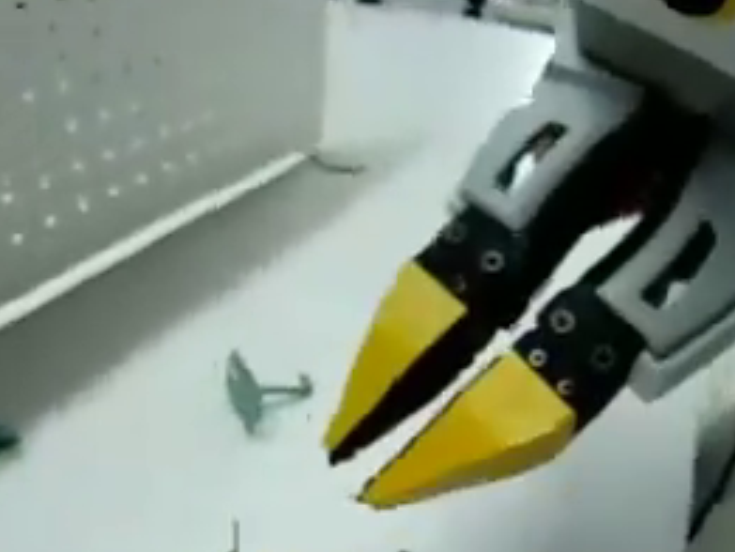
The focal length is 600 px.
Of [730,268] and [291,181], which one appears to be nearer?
[730,268]

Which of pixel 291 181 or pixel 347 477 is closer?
pixel 347 477

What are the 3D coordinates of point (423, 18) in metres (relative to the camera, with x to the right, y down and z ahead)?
(0.198, -0.763, 1.685)

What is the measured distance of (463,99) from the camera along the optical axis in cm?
84.2

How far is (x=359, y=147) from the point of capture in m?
0.61

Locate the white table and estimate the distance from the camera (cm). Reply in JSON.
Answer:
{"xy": [161, 505], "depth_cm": 22.3}

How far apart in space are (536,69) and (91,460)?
116.3cm

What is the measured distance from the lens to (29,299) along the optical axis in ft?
1.05

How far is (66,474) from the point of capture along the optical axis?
0.23m

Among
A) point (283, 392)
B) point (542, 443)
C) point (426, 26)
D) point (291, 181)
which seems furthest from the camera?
point (426, 26)

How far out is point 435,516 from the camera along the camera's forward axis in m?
0.24

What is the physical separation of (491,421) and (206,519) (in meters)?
0.15

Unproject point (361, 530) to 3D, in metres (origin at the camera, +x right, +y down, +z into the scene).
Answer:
(0.001, 0.103, 0.229)

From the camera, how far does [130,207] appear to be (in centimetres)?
37.4

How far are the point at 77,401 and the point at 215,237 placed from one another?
18.0 centimetres

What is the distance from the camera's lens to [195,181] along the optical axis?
42.9 centimetres

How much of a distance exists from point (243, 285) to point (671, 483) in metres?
0.28

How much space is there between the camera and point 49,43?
273 mm
